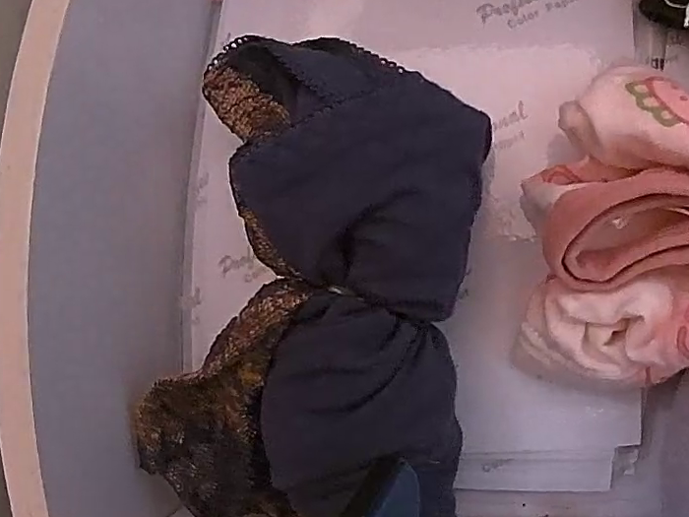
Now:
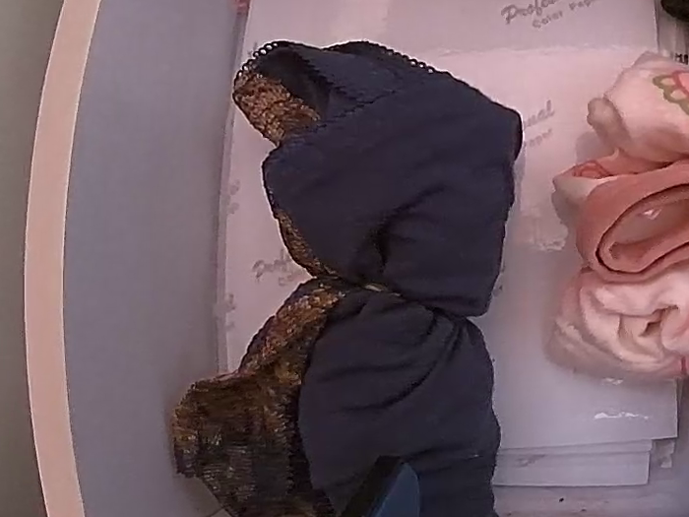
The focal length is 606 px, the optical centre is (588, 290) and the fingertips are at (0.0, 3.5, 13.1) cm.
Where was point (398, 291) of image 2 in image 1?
[362, 295]
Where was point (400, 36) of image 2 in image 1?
[373, 33]
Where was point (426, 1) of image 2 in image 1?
out of view
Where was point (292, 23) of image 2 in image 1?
[266, 14]
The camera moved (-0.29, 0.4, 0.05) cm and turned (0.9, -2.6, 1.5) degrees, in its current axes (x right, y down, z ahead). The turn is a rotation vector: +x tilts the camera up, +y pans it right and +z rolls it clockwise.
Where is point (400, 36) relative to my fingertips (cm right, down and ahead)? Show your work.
Match in image 1: (373, 33)
Lens distortion: too large to triangulate
Depth by eye ~ 16.4 cm
Right of the camera ~ -5.6 cm
Down from the camera ~ -7.6 cm
Offset = (right, down, depth) - fingertips = (-5.6, -7.6, 16.4) - (0.0, 3.5, 13.1) = (-5.6, -11.1, 3.3) cm
Between the fingers? no
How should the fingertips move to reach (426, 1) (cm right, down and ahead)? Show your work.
Match in image 1: out of view, so can't triangulate
Depth by eye ~ 16.4 cm
Right of the camera ~ -4.9 cm
Down from the camera ~ -8.8 cm
Offset = (right, down, depth) - fingertips = (-4.9, -8.8, 16.4) - (0.0, 3.5, 13.1) = (-4.9, -12.3, 3.3) cm
Between the fingers? no
